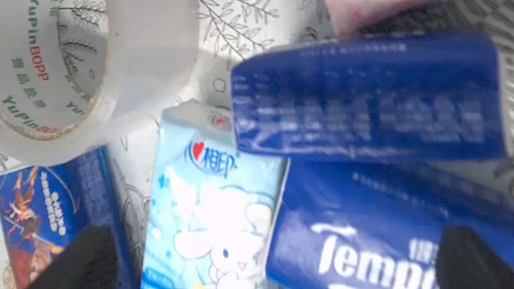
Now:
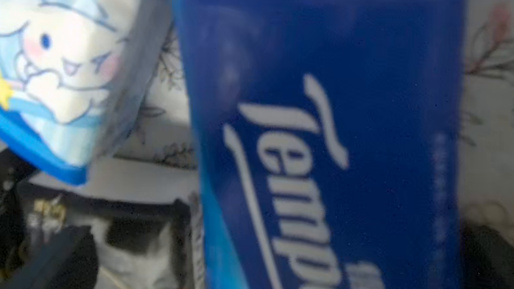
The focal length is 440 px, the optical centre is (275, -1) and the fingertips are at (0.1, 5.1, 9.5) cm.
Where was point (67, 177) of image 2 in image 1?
out of view
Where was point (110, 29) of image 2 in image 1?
[258, 235]
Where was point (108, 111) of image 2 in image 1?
[264, 288]
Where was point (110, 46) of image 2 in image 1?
[260, 245]
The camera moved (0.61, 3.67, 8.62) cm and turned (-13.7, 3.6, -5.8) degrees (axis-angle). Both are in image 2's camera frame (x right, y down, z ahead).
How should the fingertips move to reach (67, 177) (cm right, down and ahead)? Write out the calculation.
In image 1: out of view, so can't triangulate
Depth ≈ 10.4 cm
Right of the camera ≈ -4.9 cm
Down from the camera ≈ 3.9 cm
Offset = (right, down, depth) - fingertips = (-4.9, 3.9, 10.4) - (0.1, 5.1, 9.5) = (-5.0, -1.2, 0.9) cm
Would the fingertips close on that exact spot? maybe
